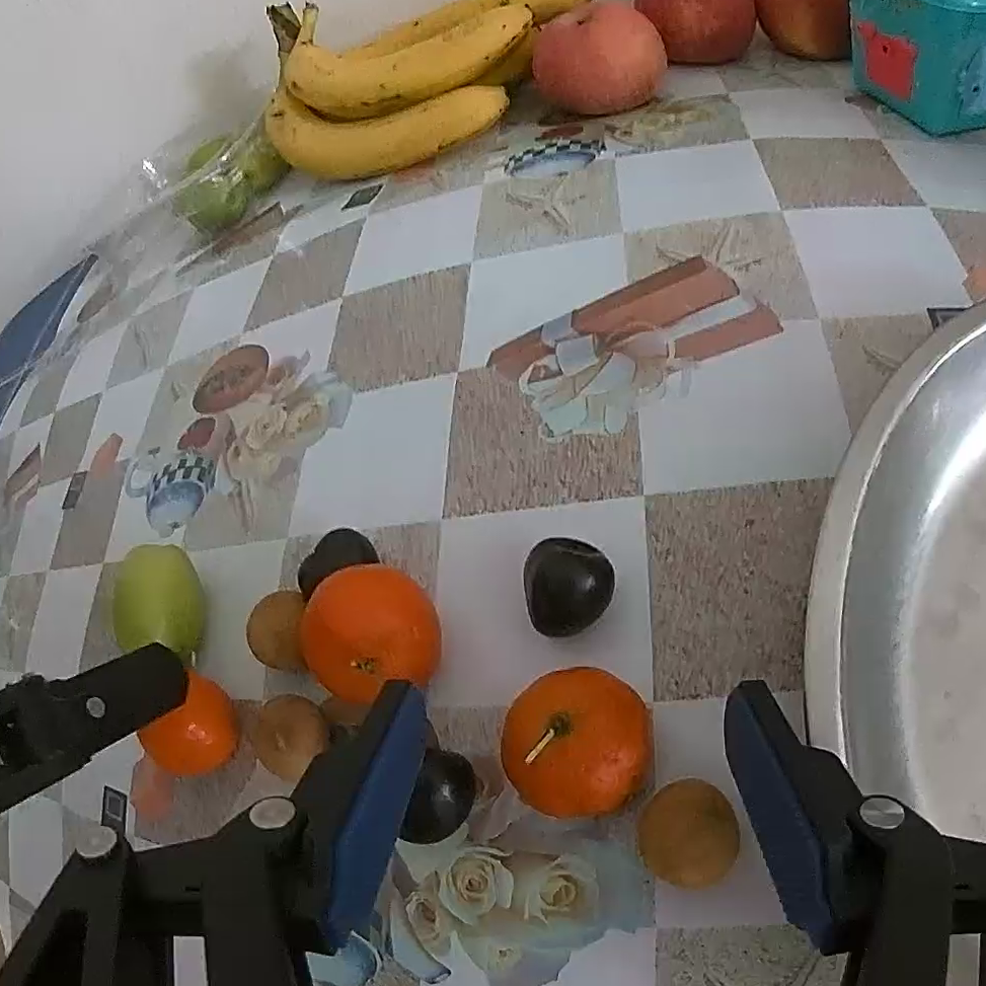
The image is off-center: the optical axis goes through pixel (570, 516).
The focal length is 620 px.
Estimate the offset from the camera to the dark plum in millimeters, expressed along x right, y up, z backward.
(0, -14, -158)
